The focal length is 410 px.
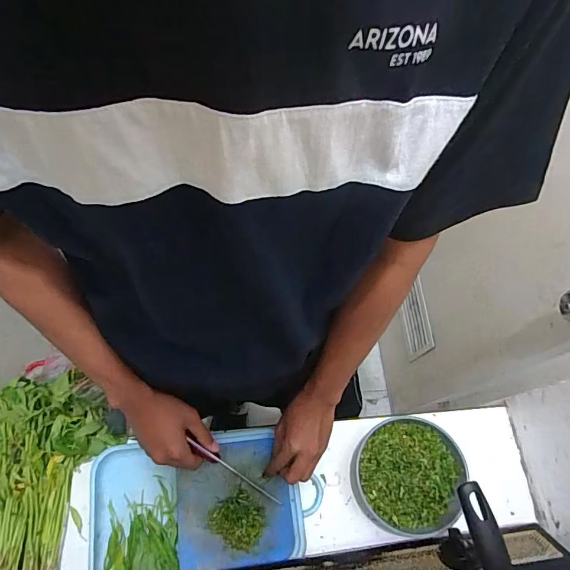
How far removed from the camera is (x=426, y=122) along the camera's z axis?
0.806 feet

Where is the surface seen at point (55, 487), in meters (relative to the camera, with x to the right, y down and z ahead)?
(-0.335, 0.296, 0.558)

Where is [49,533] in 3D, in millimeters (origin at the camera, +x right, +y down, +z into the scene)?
(-333, 351, 534)

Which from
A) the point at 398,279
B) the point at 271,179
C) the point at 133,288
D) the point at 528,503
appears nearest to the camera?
the point at 271,179

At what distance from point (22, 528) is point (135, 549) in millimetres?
157

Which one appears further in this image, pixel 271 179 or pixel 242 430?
pixel 242 430

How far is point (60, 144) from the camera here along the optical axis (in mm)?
219

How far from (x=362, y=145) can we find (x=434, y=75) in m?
0.048

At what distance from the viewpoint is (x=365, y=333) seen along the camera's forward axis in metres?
0.476

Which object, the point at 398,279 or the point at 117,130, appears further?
the point at 398,279

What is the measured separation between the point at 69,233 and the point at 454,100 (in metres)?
0.276

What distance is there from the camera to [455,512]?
1.808 feet

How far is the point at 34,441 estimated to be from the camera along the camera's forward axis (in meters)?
0.565

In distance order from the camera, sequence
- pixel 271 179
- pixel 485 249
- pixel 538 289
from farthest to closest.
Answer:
pixel 485 249 > pixel 538 289 > pixel 271 179

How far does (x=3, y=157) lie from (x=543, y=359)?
0.800 metres

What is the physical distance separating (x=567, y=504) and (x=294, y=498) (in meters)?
0.380

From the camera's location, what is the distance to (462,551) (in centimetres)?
50.1

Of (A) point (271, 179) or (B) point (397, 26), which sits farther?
(A) point (271, 179)

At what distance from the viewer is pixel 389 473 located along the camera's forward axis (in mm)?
577

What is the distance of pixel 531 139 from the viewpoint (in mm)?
321

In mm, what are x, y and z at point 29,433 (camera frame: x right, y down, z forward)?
(-373, 219, 567)

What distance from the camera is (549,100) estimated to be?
29.5 centimetres

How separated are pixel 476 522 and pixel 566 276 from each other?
1.427 ft
